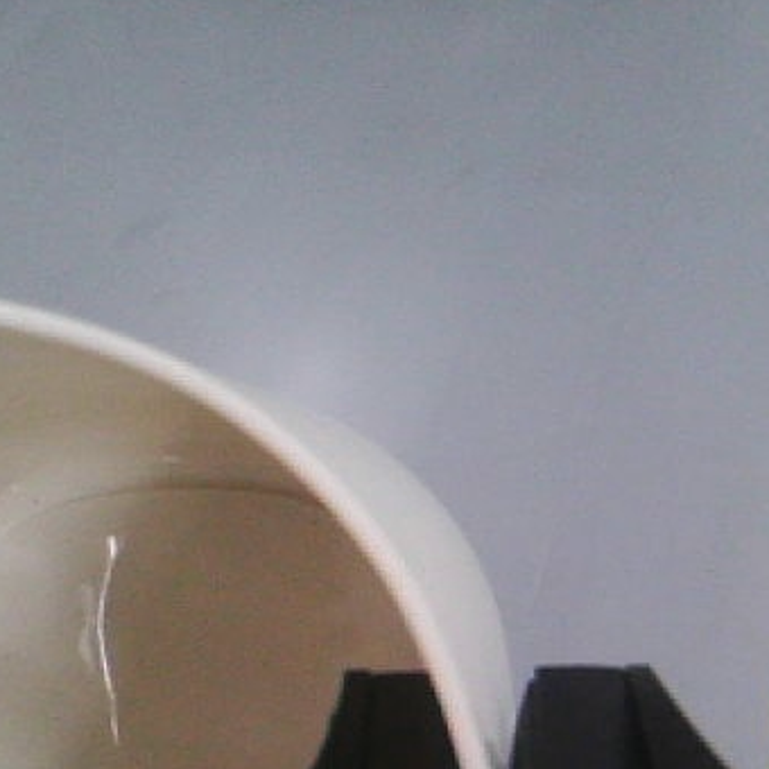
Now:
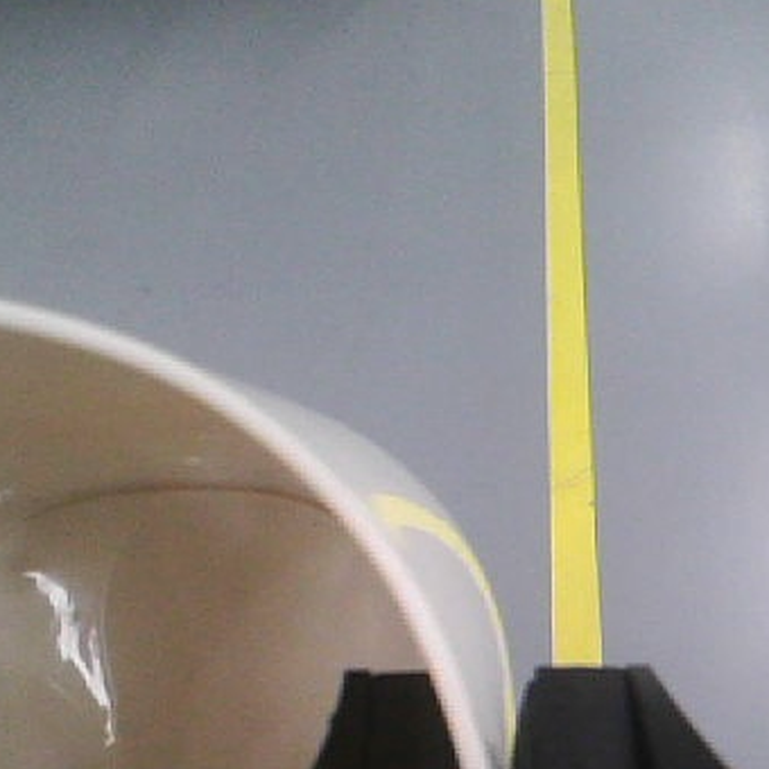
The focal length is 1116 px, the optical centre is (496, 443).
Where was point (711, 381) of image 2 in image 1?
out of view
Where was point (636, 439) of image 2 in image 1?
out of view
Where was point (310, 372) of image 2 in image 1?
[603, 265]
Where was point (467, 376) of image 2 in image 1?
[750, 295]
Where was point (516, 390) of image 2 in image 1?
out of view
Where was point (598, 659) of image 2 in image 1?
out of view
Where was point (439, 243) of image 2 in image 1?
[742, 170]
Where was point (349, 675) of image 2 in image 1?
on the gripper
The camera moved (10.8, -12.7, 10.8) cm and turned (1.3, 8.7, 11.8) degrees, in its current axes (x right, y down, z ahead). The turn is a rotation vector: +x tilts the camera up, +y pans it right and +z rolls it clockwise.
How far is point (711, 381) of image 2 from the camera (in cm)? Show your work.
Same point in image 1: out of view, so can't triangulate
Depth ~ 147.2 cm
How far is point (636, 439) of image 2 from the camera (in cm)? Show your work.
Same point in image 1: out of view, so can't triangulate
Depth ~ 141.6 cm
